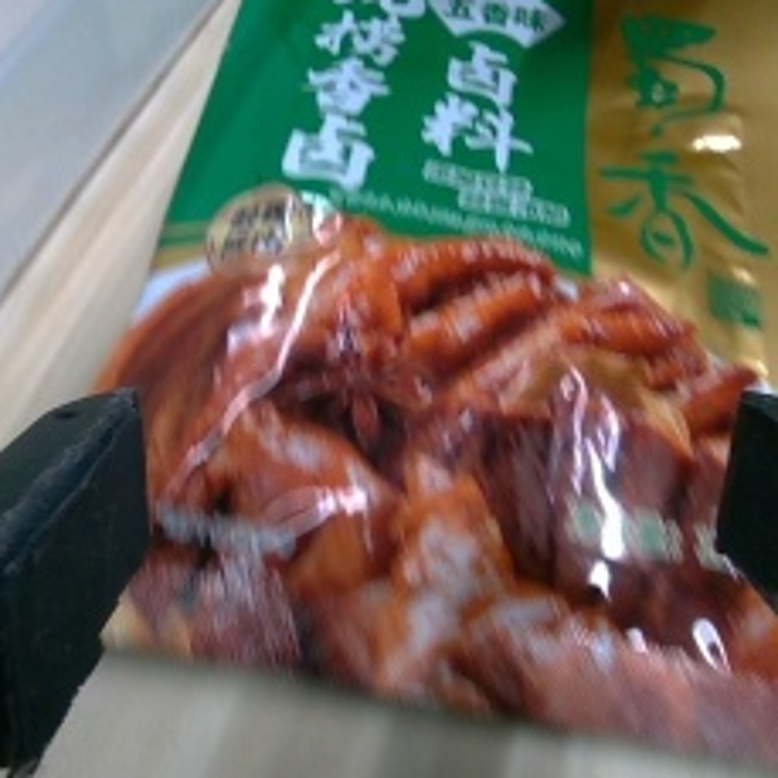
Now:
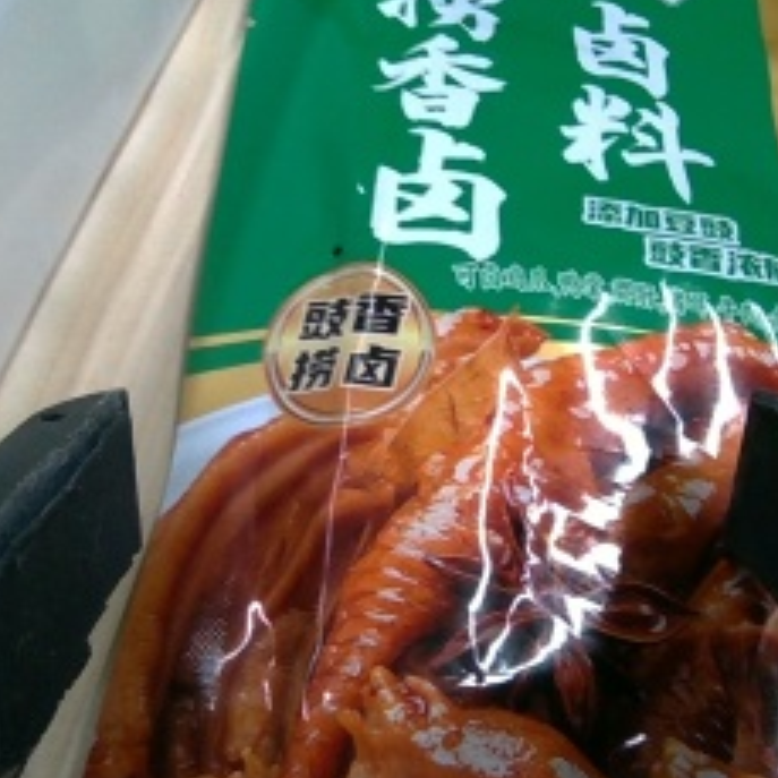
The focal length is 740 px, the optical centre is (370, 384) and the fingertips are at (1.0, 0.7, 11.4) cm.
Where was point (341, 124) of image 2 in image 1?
[276, 107]
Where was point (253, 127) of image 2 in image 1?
[220, 106]
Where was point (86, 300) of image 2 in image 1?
[101, 205]
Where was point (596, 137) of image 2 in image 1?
[447, 127]
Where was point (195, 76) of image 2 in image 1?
[190, 76]
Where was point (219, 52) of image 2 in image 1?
[209, 62]
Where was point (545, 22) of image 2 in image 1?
[431, 54]
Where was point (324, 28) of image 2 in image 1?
[277, 51]
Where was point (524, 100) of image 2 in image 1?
[402, 101]
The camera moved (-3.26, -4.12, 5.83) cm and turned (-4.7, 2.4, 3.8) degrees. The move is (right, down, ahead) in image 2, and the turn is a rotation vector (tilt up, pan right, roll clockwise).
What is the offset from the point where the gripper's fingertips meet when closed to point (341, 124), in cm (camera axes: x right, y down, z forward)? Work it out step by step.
Match in image 1: (276, 107)
Lens distortion: small
Without the rotation = (276, 107) rotated by (4.7, -2.4, -3.8) degrees = (219, 42)
Disparity in x = 219 - 341 = -122 px
Pixels from centre = 219 - 370 = -151 px
Depth = (focal length × move right - pixels from centre × move ahead) / disparity = (740 × (-3.26) - (-151) × 5.83) / (-122) = (-2412.4 - (-880.33)) / (-122) = -1532.07 / (-122) = 12.6 cm
Right of the camera = (x - centre x) × depth / focal length = (341 - 370) × 12.6 / 740 = -0.5 cm
Down from the camera = (y - centre y) × depth / focal length = (124 - 384) × 12.6 / 740 = -4.4 cm
Offset = (right, down, depth) - fingertips = (-0.5, -4.4, 12.6) - (1.0, 0.7, 11.4) = (-1.5, -5.1, 1.2) cm
Would the fingertips close on that exact spot? no
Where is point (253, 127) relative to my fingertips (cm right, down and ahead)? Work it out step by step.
Match in image 1: (220, 106)
Lens distortion: small
Without the rotation = (220, 106) rotated by (4.7, -2.4, -3.8) degrees = (160, 43)
Disparity in x = 160 - 253 = -93 px
Pixels from centre = 160 - 370 = -210 px
Depth = (focal length × move right - pixels from centre × move ahead) / disparity = (740 × (-3.26) - (-210) × 5.83) / (-93) = (-2412.4 - (-1224.3)) / (-93) = -1188.1 / (-93) = 12.8 cm
Right of the camera = (x - centre x) × depth / focal length = (253 - 370) × 12.8 / 740 = -2.0 cm
Down from the camera = (y - centre y) × depth / focal length = (127 - 384) × 12.8 / 740 = -4.4 cm
Offset = (right, down, depth) - fingertips = (-2.0, -4.4, 12.8) - (1.0, 0.7, 11.4) = (-3.0, -5.1, 1.4) cm
Would the fingertips close on that exact spot? no
